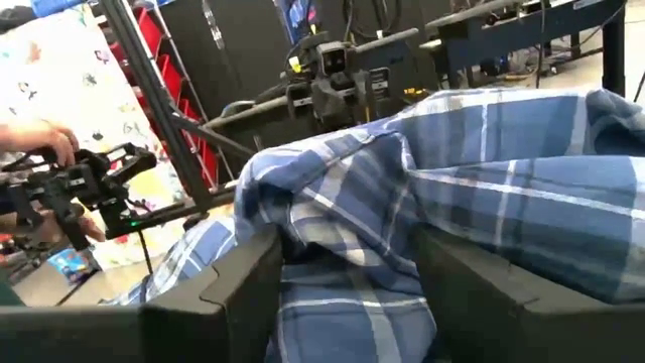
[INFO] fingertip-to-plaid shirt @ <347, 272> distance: 1.2 centimeters
